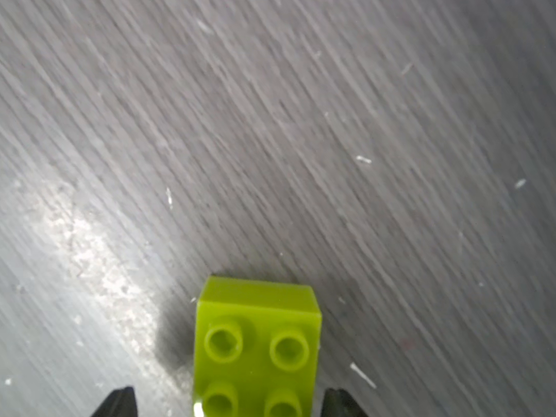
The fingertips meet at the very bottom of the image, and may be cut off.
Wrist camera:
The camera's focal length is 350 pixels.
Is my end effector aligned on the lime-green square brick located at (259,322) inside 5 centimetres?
Yes

